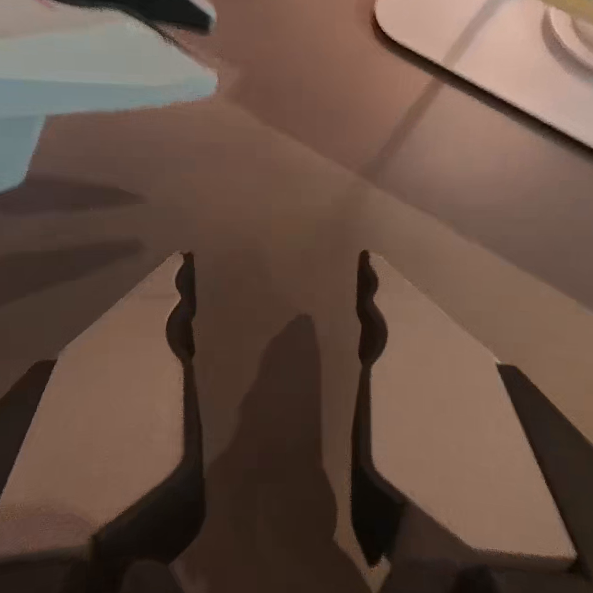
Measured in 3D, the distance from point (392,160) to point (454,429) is 166 mm.
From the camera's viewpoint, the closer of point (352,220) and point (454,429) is point (454,429).
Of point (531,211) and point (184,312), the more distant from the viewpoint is point (531,211).
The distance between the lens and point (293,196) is 212 mm.
